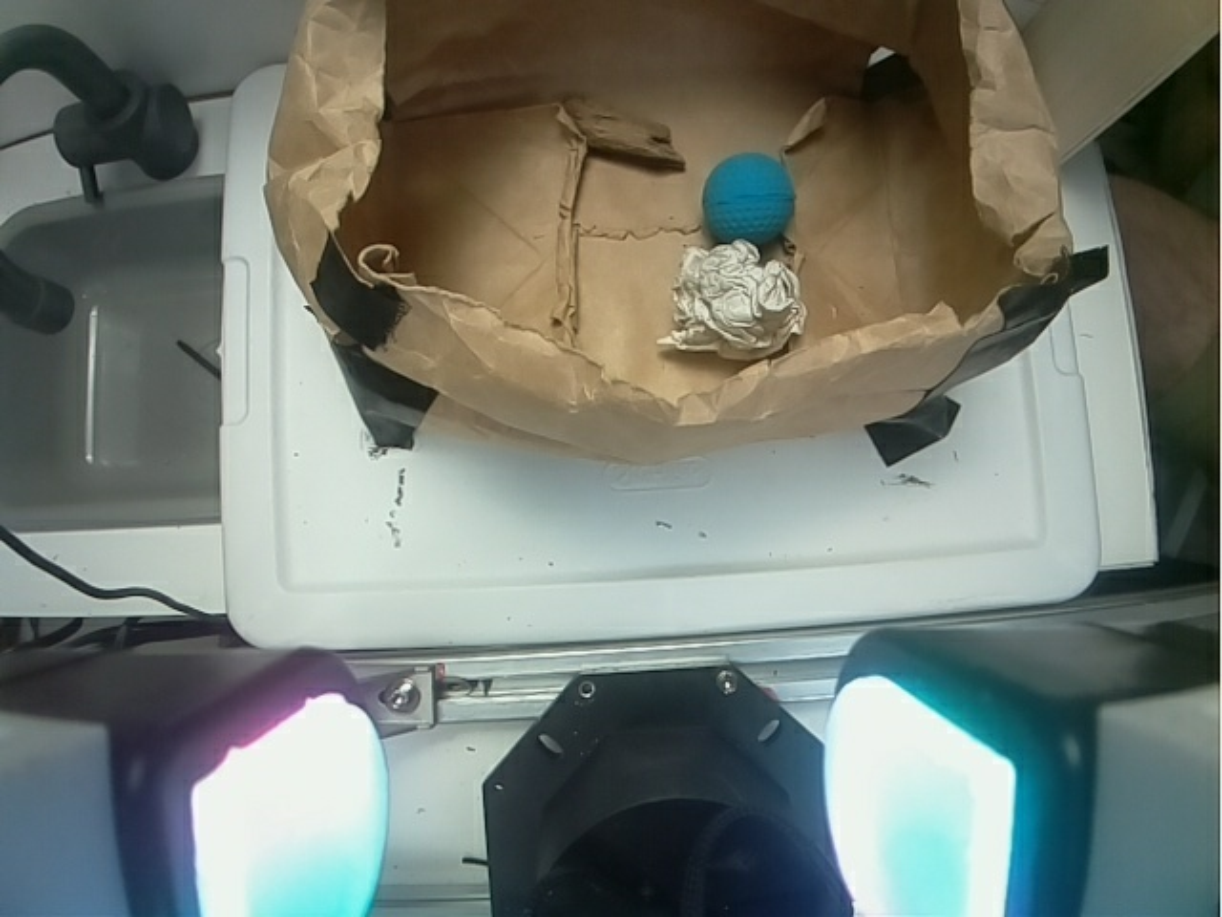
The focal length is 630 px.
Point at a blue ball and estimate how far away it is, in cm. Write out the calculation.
Pixel: (749, 190)
Edges: (703, 198), (793, 198)
Size in the image = 793 − 703 = 90 px
Real size ≈ 3.8 cm
Depth = focal length × real size / size in the image = 630 × 3.8 / 90 = 26.6 cm
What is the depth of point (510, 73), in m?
0.29
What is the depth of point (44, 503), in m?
0.35
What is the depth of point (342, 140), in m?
0.19
